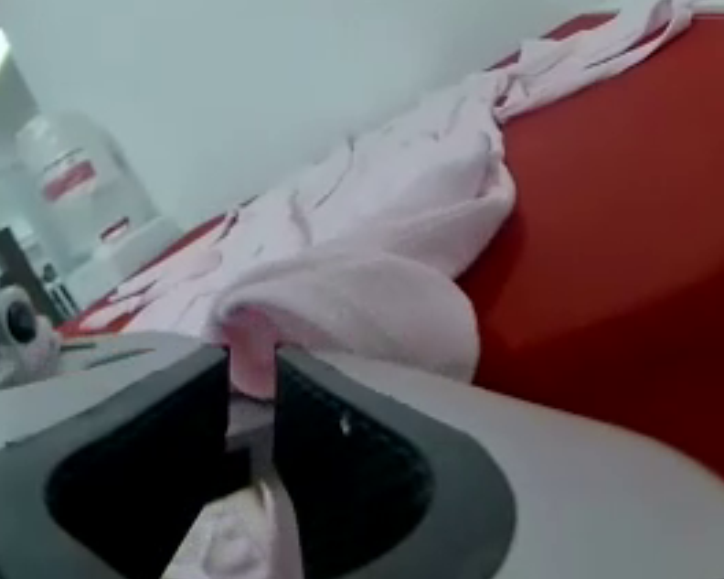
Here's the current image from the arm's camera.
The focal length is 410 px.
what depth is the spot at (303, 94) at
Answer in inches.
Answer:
Close to 35.2 inches.
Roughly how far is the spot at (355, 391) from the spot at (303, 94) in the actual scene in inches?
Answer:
Around 36.9 inches.
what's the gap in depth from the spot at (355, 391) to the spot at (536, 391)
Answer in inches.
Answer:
Roughly 3.2 inches.
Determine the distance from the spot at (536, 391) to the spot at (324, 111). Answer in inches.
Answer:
About 34.3 inches, straight-line.
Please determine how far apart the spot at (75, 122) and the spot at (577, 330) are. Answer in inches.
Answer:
Estimated: 52.2 inches.
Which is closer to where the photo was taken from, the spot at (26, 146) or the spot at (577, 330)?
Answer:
Looks like the spot at (577, 330).
